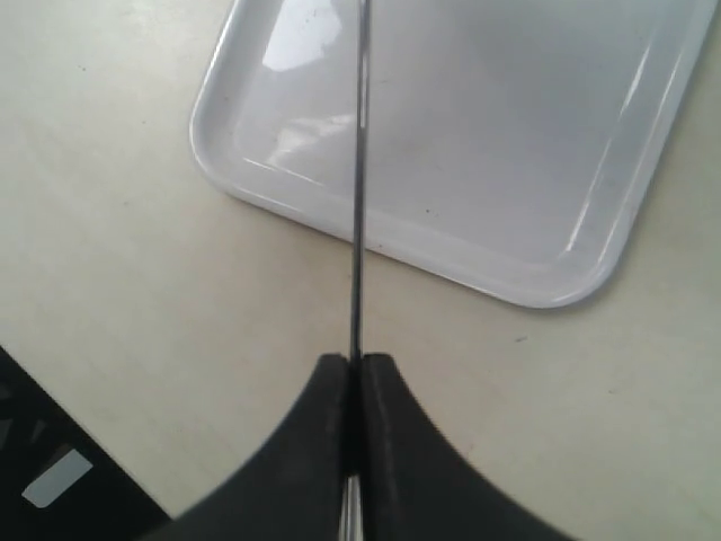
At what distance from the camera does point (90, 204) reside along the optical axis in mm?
268

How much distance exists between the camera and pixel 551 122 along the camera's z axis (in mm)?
229

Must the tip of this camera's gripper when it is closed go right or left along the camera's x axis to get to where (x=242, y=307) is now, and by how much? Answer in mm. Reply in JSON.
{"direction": "left", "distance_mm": 52}

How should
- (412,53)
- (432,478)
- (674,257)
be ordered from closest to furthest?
(432,478), (674,257), (412,53)

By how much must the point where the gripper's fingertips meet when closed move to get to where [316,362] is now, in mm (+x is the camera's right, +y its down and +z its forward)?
(-18, 18, 121)

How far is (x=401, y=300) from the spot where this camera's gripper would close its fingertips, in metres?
0.12

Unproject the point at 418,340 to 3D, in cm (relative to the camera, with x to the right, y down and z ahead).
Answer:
(2.5, 3.9, 23.3)

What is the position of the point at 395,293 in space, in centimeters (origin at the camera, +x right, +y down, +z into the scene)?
(1.6, 2.0, 23.6)

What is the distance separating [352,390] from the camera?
0.10 m

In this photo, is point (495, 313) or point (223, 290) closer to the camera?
point (495, 313)

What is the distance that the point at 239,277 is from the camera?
25.0cm

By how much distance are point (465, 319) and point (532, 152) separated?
7.4 centimetres

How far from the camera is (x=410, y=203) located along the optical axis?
23.7 cm

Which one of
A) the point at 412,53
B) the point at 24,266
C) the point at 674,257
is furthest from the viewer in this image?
the point at 24,266

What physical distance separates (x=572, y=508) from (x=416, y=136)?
16.1cm

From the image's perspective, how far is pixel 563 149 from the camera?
0.23m

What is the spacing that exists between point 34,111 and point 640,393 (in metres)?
0.30

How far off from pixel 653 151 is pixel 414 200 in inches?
3.73

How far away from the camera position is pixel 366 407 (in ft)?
0.31

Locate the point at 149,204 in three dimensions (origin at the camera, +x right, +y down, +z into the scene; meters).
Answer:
(-0.099, -0.020, 0.262)

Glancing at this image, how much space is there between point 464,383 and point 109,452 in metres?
0.16

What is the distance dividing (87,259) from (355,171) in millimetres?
136

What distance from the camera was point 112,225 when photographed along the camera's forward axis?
26.5cm

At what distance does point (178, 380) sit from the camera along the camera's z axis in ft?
0.83

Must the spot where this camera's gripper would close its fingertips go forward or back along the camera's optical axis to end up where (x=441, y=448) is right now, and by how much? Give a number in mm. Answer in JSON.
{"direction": "back", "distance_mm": 39}

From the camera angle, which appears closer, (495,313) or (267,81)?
(495,313)

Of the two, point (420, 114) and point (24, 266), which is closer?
point (420, 114)
